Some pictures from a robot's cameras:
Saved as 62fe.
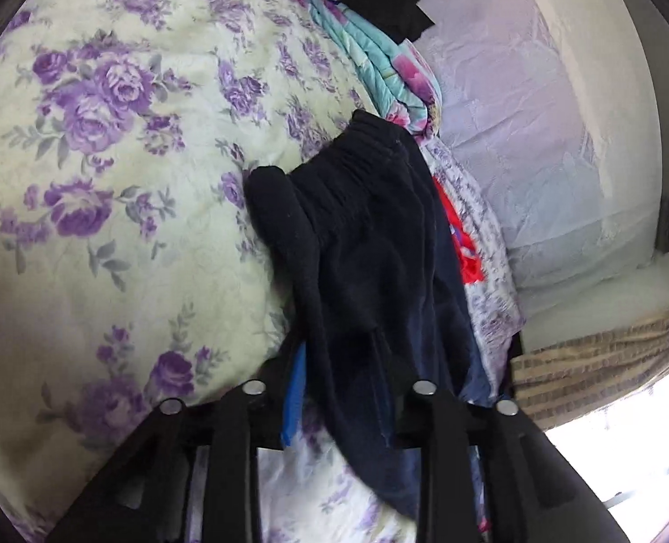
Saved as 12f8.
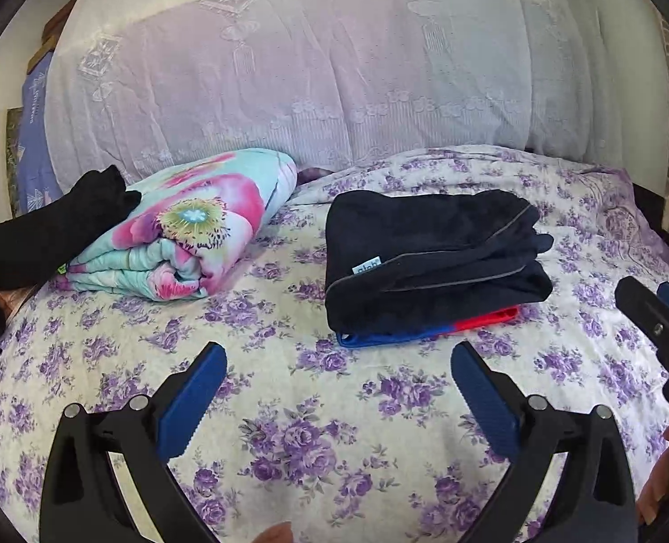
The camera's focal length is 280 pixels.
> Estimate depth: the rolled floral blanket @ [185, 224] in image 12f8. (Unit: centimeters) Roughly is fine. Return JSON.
{"answer_cm": 28}
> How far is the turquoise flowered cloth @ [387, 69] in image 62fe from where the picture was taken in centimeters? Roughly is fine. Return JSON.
{"answer_cm": 37}
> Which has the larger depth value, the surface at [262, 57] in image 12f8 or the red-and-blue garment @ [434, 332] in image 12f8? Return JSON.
{"answer": "surface at [262, 57] in image 12f8"}
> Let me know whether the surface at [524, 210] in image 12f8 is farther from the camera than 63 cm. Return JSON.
{"answer": false}
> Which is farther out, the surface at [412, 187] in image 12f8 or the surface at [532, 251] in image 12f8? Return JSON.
{"answer": "surface at [412, 187] in image 12f8"}
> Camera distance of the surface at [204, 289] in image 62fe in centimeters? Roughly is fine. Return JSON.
{"answer_cm": 9}
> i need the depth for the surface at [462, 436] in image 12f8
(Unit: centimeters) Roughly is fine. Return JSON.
{"answer_cm": 16}
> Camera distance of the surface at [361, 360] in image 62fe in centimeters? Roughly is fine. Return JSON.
{"answer_cm": 12}
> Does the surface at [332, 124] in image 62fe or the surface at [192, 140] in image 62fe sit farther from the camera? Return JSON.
{"answer": "surface at [332, 124] in image 62fe"}
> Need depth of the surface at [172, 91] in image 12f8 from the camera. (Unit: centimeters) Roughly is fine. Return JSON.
{"answer_cm": 50}
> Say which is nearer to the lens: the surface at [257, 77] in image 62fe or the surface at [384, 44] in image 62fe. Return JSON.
{"answer": "surface at [257, 77] in image 62fe"}
